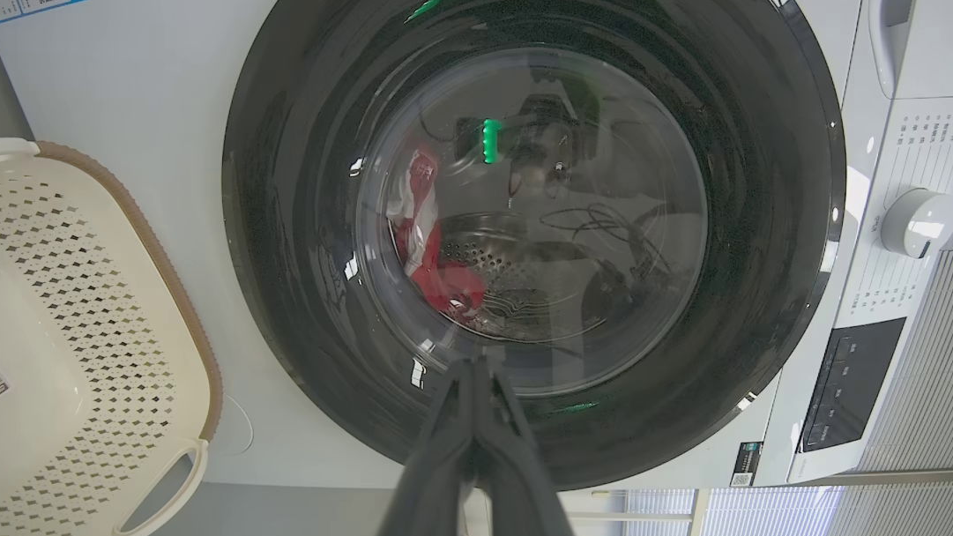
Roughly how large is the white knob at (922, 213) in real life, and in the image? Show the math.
Real size ≈ 5.5 cm
Opposite edges: (909, 256), (930, 190)
Size in pixels = √((930 − 909)² + (256 − 190)²) = 69 px
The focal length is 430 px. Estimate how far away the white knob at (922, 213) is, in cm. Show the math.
Depth = focal length × real size / size in pixels = 430 × 5.5 / 69 = 34.3 cm
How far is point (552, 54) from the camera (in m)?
0.303
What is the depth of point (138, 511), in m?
0.337
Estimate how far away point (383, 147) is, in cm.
33.9
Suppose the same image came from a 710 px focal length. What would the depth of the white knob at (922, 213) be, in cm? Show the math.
Depth = focal length × real size / size in pixels = 710 × 5.5 / 69 = 56.6 cm
